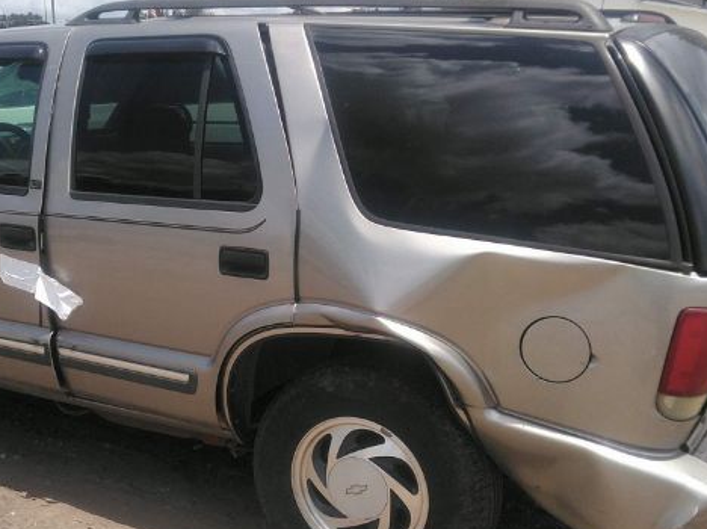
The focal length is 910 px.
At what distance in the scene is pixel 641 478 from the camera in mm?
2532

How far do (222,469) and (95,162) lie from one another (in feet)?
4.95

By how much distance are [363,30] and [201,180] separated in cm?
72

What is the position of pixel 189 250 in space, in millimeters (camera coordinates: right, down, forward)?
(-555, -49, 3055)

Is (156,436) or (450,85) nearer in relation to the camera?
(450,85)

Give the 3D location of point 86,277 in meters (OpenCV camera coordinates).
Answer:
(-0.98, 0.04, 3.27)

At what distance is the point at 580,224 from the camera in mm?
2566

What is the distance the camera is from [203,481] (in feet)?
12.7

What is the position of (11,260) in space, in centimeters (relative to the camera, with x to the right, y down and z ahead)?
(-131, -2, 338)

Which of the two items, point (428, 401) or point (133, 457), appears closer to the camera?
point (428, 401)

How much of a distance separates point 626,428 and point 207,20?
1928mm

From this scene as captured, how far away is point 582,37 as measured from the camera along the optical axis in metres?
2.64

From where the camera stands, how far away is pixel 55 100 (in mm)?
3369

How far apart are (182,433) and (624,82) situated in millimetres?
1925

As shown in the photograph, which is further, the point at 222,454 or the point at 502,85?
the point at 222,454

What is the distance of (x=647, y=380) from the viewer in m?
2.51

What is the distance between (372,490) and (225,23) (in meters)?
1.65

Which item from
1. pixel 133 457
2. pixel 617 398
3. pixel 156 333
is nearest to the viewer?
pixel 617 398

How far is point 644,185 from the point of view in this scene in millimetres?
2516

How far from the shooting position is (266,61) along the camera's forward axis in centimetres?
302

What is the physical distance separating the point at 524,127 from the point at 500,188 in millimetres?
178

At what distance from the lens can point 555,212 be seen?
8.53ft

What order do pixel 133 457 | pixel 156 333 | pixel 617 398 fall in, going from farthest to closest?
pixel 133 457
pixel 156 333
pixel 617 398
